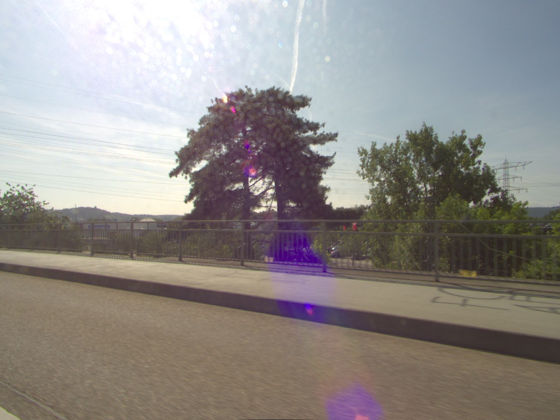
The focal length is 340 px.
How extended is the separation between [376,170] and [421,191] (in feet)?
18.7

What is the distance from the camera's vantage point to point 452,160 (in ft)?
119

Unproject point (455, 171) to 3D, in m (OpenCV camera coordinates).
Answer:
(22.17, -4.66, 43.84)

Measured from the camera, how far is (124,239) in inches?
487

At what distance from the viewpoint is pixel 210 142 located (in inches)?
631

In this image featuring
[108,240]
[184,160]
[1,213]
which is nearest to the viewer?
[108,240]

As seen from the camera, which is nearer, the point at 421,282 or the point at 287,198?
the point at 421,282

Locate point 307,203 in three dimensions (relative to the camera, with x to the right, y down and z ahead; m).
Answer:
(1.41, -0.31, 17.95)

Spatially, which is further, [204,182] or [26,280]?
[204,182]

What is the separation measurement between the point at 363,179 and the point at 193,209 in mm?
37087

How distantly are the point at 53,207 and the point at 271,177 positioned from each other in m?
33.1

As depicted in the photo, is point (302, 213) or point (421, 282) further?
point (302, 213)

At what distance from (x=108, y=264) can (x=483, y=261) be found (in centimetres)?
2115

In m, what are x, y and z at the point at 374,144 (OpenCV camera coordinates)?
(11.60, -7.80, 42.66)

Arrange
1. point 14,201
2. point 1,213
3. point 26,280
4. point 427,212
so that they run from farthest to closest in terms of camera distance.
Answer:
1. point 14,201
2. point 1,213
3. point 427,212
4. point 26,280

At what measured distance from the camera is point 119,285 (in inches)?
299

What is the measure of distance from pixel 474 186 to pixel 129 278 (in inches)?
1481

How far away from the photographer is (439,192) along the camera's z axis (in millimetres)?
39461

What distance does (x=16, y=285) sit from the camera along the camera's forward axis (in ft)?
25.9

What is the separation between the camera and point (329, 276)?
772cm

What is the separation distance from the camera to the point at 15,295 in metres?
6.83

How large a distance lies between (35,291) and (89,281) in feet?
3.65

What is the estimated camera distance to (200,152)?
16.4 meters
